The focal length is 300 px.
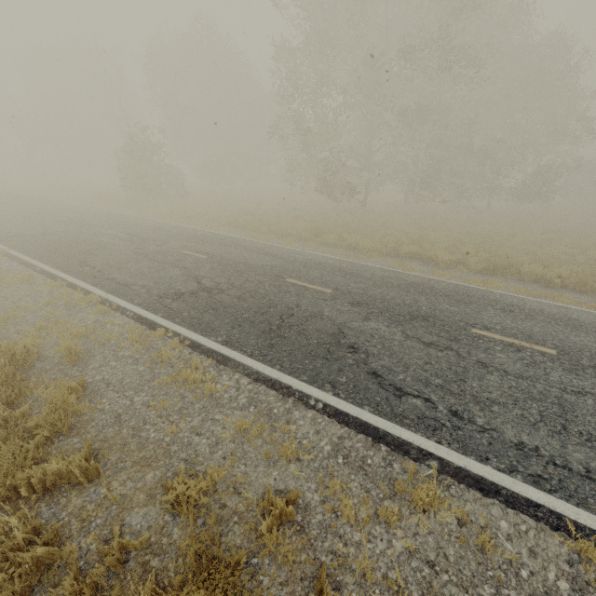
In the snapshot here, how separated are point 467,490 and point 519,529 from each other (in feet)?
1.75

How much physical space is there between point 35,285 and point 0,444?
6610 millimetres

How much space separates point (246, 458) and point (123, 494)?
1387 millimetres

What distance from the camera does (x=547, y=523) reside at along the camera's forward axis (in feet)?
10.5

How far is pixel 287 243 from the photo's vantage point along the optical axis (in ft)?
45.7

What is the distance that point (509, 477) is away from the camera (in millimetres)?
3566

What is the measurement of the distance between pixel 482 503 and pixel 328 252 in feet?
34.9

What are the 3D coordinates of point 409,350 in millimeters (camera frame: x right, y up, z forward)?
(2163, -1023, 5793)

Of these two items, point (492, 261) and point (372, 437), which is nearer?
point (372, 437)

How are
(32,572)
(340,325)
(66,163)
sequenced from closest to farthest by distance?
(32,572) < (340,325) < (66,163)

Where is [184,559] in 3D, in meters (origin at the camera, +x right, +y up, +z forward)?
(-1.07, -2.48, 2.83)

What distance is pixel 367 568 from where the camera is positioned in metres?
2.82

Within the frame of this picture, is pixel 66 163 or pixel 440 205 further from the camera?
pixel 66 163

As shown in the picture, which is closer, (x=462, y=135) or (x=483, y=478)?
(x=483, y=478)

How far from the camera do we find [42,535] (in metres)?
2.96

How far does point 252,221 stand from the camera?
17578 mm

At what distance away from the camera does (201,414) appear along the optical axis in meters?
4.43

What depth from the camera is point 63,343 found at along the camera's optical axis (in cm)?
516

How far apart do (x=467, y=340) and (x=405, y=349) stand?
1.50 meters

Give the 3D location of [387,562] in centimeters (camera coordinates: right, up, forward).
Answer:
(87, -255, 288)

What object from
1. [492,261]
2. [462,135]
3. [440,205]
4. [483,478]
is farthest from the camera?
[440,205]

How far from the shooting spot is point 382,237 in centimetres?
1474
